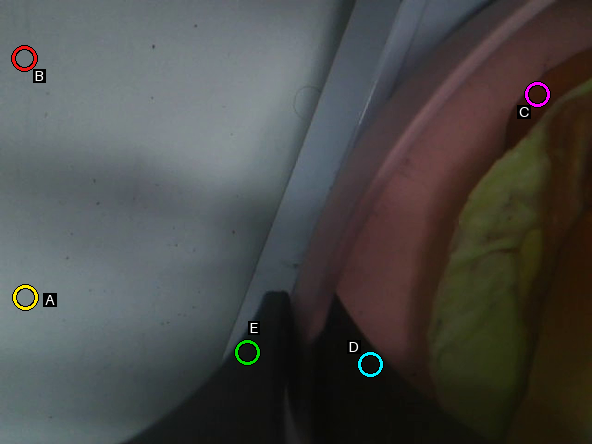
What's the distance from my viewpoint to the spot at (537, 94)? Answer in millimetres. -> approximately 127 millimeters
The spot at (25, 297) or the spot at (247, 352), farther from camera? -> the spot at (25, 297)
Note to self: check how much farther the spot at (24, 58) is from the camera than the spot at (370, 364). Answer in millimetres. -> approximately 80 millimeters
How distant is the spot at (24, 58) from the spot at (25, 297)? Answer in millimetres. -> approximately 74 millimeters
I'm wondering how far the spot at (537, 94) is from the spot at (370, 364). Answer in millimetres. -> approximately 78 millimeters
